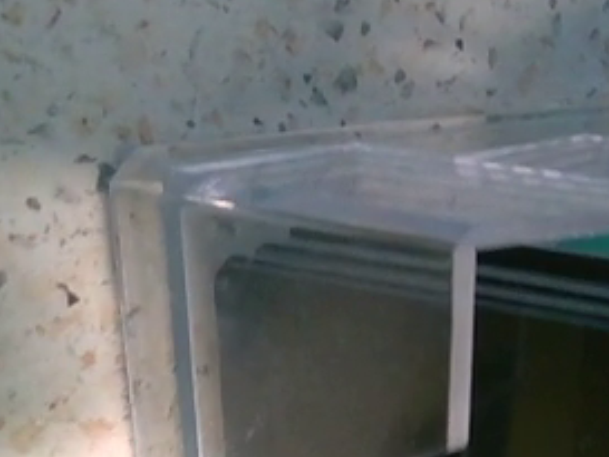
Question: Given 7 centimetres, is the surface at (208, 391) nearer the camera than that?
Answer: No

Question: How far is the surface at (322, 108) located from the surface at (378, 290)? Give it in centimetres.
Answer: 3.7 centimetres

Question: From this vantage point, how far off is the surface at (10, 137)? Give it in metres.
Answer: 0.104 metres

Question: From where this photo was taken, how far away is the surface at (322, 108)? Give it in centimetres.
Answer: 12.4 centimetres

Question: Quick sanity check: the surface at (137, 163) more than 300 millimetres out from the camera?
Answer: No

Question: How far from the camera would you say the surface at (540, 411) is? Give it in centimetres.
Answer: 9.0 centimetres

